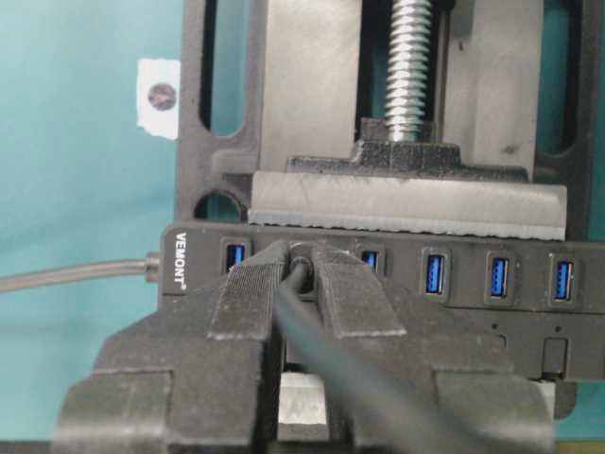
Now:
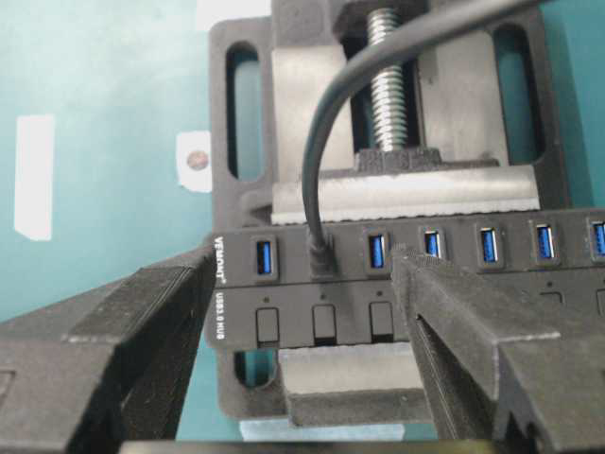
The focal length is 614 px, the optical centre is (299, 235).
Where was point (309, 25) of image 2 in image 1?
out of view
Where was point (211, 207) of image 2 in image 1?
[175, 160]
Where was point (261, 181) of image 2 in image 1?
[238, 137]
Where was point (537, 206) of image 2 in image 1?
[562, 237]
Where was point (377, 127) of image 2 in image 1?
[389, 106]
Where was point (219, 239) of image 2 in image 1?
[182, 236]
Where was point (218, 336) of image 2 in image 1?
hidden
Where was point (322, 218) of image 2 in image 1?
[310, 222]
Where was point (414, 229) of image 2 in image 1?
[416, 248]
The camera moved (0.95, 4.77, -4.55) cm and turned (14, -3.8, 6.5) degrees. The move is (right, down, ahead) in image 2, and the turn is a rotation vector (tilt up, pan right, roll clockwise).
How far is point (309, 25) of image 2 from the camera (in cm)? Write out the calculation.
Match in image 1: out of view, so can't triangulate
Depth by eye ≈ 27.7 cm
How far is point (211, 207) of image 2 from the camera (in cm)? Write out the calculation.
Match in image 1: (175, 160)
Lens distortion: small
With the camera's turn undone = (175, 160) rotated by (-14, 3.8, -6.5) degrees = (218, 323)
Shift in y = 323 − 207 = 116 px
Pixels from centre = 323 − 235 = 88 px
Depth = (focal length × move down − pixels from centre × move ahead) ÷ shift = (614 × 4.77 − 88 × (-4.55)) ÷ 116 = (2928.78 − (-400.4)) ÷ 116 = 3329.18 ÷ 116 = 28.7 cm
